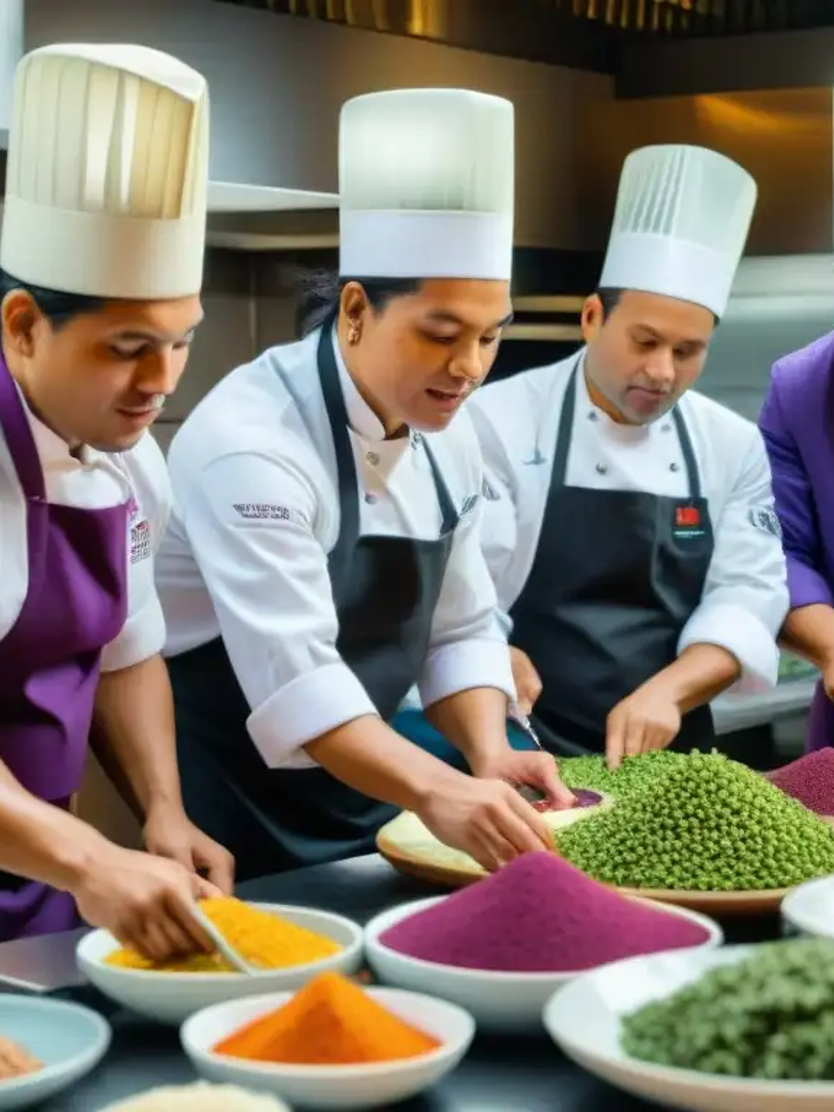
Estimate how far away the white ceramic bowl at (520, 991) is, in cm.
141.6
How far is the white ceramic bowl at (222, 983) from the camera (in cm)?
141.5
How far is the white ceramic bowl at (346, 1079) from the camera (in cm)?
124.7
